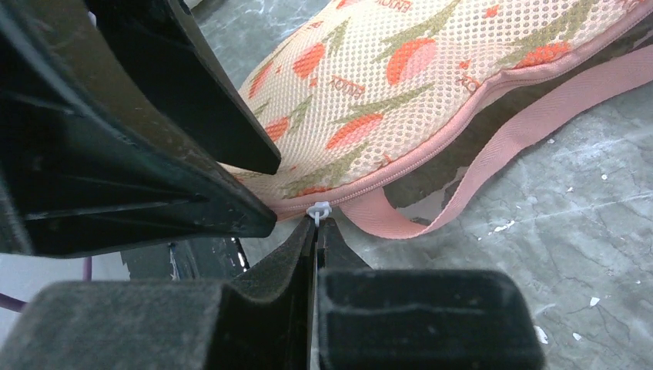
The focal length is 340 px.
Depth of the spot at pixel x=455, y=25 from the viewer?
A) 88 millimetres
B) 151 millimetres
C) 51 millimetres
B) 151 millimetres
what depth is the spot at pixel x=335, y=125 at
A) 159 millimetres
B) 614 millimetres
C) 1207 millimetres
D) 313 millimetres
A) 159 millimetres
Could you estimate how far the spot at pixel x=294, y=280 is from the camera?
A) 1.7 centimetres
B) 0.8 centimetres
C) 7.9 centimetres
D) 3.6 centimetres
C) 7.9 centimetres
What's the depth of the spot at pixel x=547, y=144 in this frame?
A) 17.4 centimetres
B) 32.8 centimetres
A) 17.4 centimetres
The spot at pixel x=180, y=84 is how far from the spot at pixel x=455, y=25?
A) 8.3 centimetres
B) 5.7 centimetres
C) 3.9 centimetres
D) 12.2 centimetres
D) 12.2 centimetres
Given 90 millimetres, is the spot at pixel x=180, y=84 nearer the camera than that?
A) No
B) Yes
A) No
